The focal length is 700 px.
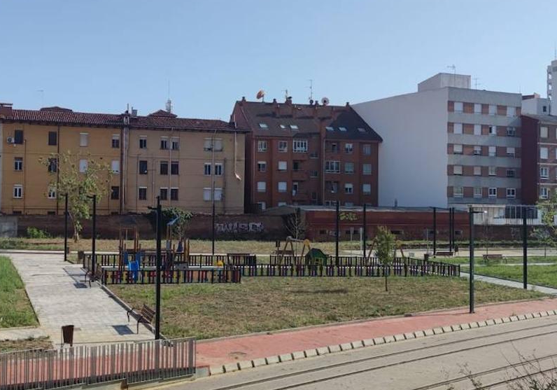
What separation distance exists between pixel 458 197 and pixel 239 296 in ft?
166

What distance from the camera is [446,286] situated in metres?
31.9

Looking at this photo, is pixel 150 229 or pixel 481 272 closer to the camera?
pixel 481 272

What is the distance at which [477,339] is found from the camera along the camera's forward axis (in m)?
20.0

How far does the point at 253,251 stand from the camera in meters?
50.5

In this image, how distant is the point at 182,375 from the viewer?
1500cm

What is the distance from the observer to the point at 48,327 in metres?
19.8

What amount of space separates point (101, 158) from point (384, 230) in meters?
38.0

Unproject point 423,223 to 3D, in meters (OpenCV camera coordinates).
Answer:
(13.63, 2.62, 65.26)

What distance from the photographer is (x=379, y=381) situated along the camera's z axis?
14788 mm

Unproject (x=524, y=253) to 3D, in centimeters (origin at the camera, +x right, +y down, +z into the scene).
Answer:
(1109, 265, 3133)

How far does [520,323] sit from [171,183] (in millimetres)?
46897

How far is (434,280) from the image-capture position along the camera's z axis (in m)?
34.5

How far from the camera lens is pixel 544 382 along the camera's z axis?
1423 cm

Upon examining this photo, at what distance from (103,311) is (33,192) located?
42.9 m

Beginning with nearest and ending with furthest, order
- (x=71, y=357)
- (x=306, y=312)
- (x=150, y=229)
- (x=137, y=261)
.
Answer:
(x=71, y=357) < (x=306, y=312) < (x=137, y=261) < (x=150, y=229)

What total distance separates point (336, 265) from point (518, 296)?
384 inches

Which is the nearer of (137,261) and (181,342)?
(181,342)

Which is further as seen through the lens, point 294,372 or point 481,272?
point 481,272

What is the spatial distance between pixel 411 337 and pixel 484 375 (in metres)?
4.91

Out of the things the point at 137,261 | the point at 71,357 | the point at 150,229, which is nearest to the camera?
the point at 71,357

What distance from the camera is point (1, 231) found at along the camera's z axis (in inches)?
2236

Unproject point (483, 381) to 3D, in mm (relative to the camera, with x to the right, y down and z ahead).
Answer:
(4323, 3916, 14676)
